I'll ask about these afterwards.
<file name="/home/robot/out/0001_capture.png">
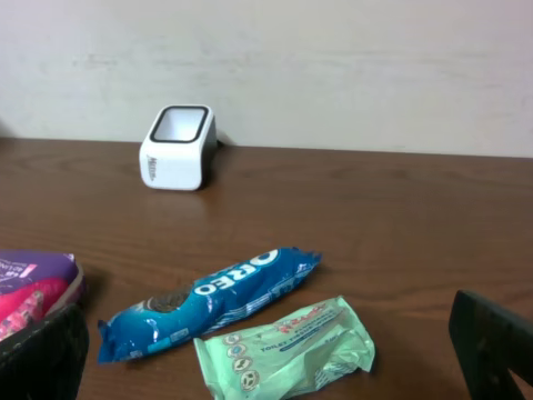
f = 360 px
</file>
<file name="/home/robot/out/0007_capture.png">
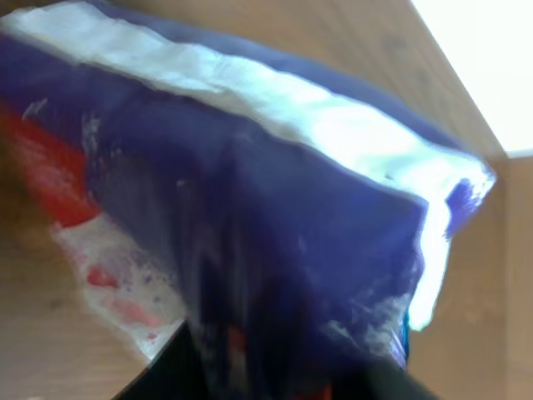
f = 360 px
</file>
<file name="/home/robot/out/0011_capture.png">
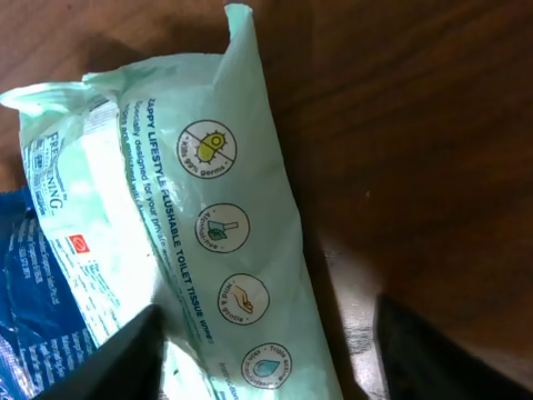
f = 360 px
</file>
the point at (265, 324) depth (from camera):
9 cm
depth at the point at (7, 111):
14 cm
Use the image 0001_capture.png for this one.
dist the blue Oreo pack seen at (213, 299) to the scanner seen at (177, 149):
25 cm
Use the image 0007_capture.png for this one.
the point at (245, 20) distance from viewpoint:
23 cm
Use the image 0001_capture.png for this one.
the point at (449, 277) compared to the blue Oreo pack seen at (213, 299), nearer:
The blue Oreo pack seen at (213, 299)
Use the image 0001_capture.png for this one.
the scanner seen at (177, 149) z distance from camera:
47 cm
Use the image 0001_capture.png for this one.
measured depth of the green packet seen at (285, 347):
24 cm
